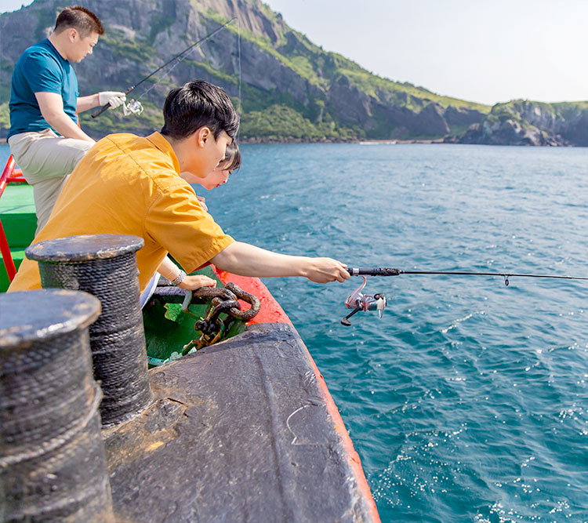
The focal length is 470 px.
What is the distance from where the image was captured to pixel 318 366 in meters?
7.00

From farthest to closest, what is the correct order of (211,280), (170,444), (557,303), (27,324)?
(557,303) → (211,280) → (170,444) → (27,324)

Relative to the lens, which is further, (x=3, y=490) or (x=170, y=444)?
(x=170, y=444)

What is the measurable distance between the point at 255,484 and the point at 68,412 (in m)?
0.88

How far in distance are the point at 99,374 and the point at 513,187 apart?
3062 centimetres

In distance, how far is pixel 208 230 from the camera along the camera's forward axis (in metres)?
2.46

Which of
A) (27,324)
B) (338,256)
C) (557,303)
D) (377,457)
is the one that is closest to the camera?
(27,324)

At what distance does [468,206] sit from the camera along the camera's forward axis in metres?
20.9

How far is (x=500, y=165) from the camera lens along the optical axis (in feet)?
163

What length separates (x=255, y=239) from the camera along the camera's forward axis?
15.3m

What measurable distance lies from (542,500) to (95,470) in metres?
4.46

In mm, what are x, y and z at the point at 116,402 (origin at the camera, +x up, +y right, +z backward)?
(-694, -873, -2289)

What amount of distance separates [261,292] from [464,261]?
8895mm

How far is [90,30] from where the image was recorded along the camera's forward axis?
4.40 metres

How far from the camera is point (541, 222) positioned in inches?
694

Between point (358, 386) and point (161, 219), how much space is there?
473cm

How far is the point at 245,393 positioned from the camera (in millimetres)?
2600

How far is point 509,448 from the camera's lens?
5.09 meters

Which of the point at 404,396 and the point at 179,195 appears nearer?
the point at 179,195

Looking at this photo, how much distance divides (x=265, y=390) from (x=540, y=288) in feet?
31.4

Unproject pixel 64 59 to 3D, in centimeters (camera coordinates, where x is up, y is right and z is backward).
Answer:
(195, -221, -450)

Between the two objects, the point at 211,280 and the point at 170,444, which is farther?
the point at 211,280

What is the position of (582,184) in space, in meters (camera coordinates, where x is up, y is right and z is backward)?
(5.14, 19.28, -31.16)
